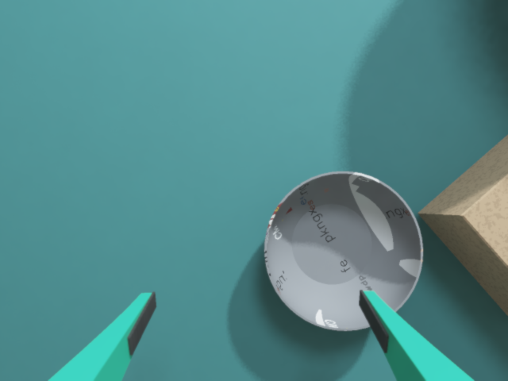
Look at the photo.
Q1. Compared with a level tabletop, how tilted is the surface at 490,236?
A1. 0 deg

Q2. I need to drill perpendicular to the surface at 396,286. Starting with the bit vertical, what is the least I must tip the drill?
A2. 69 deg

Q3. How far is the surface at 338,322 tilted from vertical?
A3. 9 deg

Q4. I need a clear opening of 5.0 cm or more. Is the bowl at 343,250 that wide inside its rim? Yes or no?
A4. yes

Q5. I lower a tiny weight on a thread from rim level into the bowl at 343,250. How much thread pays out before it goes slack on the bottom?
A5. 2.9 cm

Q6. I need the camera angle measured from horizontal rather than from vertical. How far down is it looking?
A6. 87 deg

